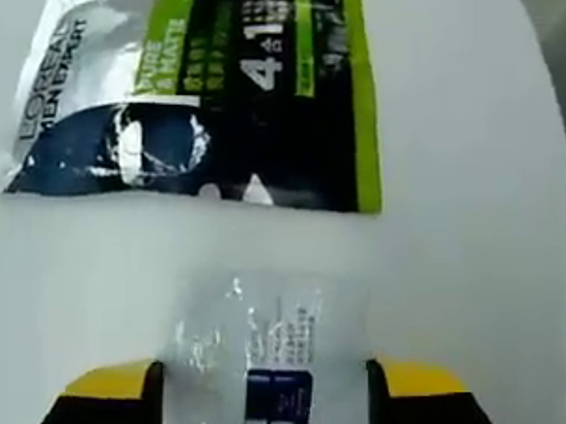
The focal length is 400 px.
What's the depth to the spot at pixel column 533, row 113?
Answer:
15.7 cm
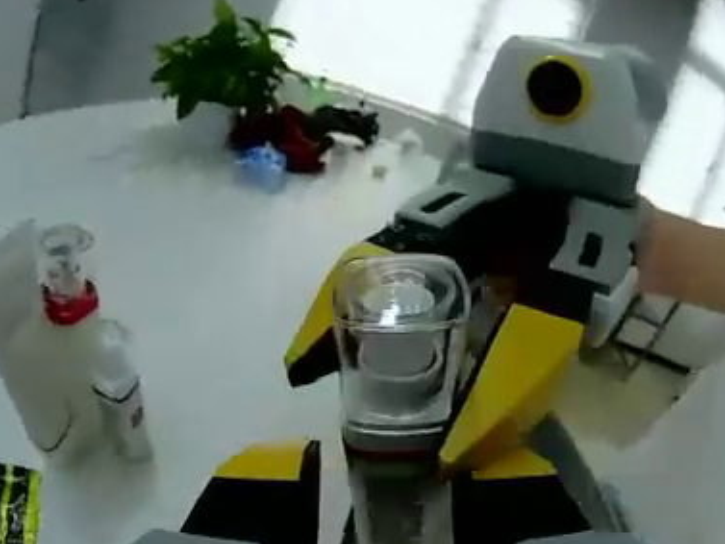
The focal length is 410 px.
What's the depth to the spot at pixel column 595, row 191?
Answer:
14.9 cm
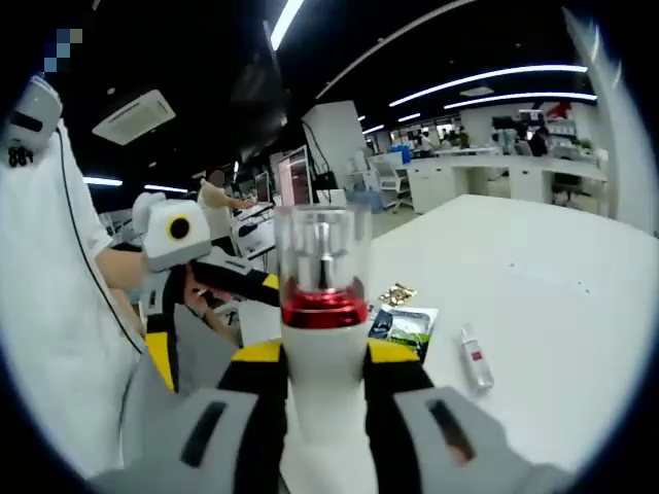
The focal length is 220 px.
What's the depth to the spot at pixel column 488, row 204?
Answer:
75.5 cm
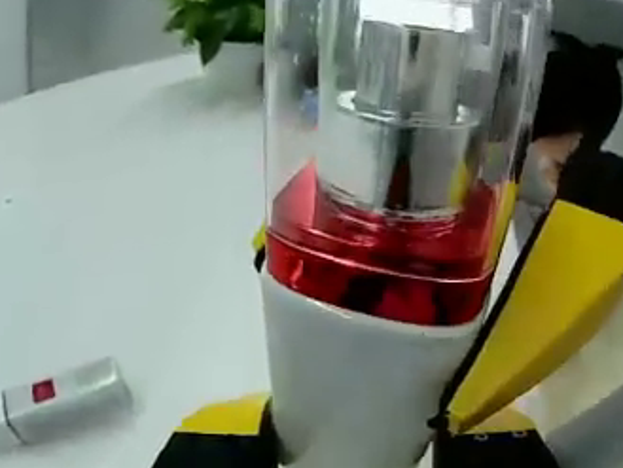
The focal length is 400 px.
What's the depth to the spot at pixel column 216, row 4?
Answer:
75.4 cm
